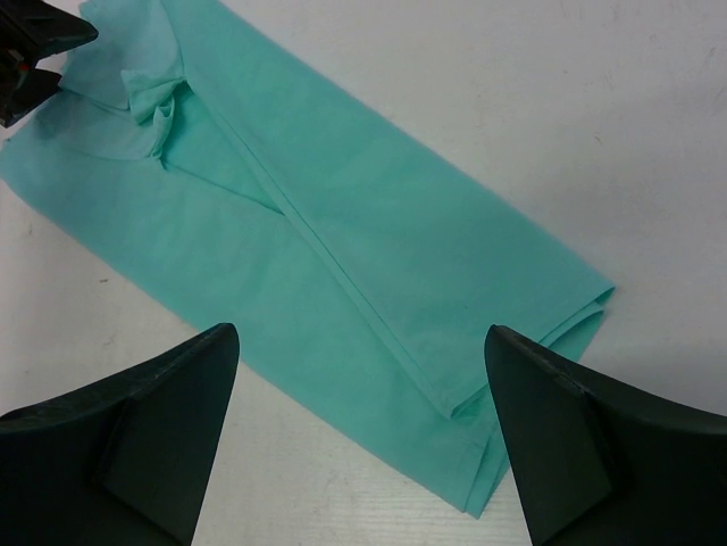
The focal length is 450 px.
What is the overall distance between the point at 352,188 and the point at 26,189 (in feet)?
1.238

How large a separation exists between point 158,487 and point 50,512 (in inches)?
1.25

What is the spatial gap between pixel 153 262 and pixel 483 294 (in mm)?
287

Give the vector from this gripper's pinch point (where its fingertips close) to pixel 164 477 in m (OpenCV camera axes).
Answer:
(-0.040, 0.026, -0.053)

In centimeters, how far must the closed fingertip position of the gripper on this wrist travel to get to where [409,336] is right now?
16.9

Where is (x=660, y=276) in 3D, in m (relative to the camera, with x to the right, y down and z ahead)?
(0.181, 0.003, 0.267)

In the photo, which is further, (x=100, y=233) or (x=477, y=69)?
(x=100, y=233)

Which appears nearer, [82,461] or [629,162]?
[82,461]

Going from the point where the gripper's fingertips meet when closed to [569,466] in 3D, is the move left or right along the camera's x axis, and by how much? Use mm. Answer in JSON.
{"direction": "right", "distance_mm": 43}

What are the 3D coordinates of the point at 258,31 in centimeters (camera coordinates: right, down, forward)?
(-9.3, -21.8, 40.3)

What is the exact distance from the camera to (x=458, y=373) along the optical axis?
0.297 meters

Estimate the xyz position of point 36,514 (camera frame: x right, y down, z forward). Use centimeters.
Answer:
(-4.6, 3.4, 6.2)

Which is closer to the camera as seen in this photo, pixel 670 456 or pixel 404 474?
pixel 670 456

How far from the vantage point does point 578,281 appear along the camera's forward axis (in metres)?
0.281

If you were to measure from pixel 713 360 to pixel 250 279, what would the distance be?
31.4cm

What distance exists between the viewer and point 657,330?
263mm

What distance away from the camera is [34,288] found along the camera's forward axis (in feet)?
1.467

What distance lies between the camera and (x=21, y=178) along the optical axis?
481 millimetres

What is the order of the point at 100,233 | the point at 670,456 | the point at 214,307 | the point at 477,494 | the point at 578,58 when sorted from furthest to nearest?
the point at 100,233 → the point at 214,307 → the point at 578,58 → the point at 477,494 → the point at 670,456

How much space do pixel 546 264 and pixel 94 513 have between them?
27.6 cm

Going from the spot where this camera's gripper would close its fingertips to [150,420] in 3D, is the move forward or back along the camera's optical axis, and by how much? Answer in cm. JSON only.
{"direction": "back", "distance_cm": 5.8}

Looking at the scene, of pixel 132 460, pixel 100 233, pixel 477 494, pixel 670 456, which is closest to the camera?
pixel 670 456

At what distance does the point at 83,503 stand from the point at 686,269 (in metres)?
0.309

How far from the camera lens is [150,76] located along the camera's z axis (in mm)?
423

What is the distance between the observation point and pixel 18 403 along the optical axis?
1.404 feet

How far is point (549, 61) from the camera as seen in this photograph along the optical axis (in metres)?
0.311

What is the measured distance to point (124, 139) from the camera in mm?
437
